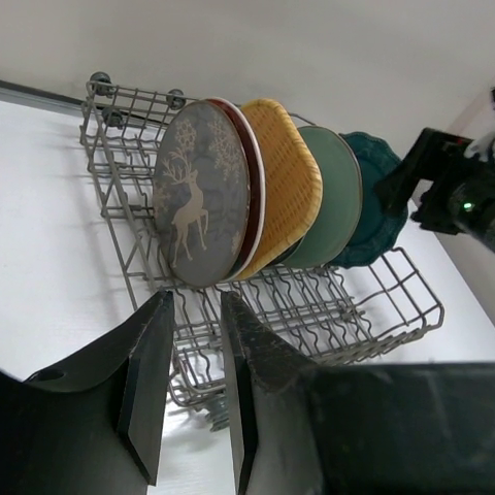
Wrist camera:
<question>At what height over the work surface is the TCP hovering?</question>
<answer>28.3 centimetres.</answer>
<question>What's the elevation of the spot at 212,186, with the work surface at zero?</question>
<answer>14.4 centimetres.</answer>
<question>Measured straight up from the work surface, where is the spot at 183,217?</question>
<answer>8.0 centimetres.</answer>
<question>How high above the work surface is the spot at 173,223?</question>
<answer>5.5 centimetres.</answer>
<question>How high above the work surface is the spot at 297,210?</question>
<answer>15.8 centimetres.</answer>
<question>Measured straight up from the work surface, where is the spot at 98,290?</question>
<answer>0.0 centimetres.</answer>
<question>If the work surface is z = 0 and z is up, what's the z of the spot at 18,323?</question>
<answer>0.0 centimetres.</answer>
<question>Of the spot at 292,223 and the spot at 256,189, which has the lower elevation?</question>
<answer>The spot at 292,223.</answer>
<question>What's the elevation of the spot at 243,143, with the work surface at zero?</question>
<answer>19.8 centimetres.</answer>
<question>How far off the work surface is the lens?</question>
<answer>39.9 centimetres.</answer>
